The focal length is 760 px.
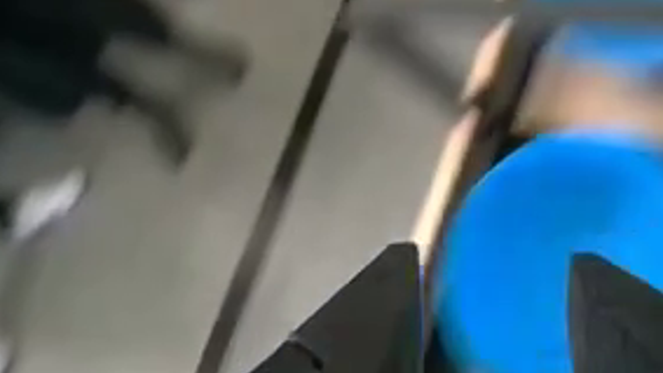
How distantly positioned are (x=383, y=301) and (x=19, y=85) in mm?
2444

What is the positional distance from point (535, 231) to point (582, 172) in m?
0.038

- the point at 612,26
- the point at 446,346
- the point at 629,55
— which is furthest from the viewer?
the point at 446,346

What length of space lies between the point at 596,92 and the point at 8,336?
2323 millimetres

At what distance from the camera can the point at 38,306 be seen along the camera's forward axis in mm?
2329

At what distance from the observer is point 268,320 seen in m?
1.704

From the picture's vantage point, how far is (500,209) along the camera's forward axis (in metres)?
0.358

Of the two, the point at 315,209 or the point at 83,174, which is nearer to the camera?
the point at 315,209

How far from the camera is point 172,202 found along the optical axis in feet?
6.803

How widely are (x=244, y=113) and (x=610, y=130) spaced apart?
168.1cm

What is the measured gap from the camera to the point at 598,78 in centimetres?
39.0

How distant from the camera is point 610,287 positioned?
0.089m

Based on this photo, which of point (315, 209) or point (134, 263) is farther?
point (134, 263)

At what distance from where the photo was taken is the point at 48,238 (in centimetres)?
242.9

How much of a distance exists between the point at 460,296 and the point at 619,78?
14.4 centimetres

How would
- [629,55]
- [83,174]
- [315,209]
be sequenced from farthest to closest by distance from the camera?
[83,174], [315,209], [629,55]

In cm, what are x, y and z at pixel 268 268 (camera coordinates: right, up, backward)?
(-13.5, -18.3, -175.7)

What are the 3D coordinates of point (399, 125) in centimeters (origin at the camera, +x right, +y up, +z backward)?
(15.2, 13.3, -163.8)

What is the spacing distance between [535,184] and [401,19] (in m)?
0.118

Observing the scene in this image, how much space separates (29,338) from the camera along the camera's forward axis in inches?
90.83

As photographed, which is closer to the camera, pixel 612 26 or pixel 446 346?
pixel 612 26

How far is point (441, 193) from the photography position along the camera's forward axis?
1.384 feet

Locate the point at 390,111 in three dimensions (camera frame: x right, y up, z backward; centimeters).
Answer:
(13.4, 16.7, -167.1)
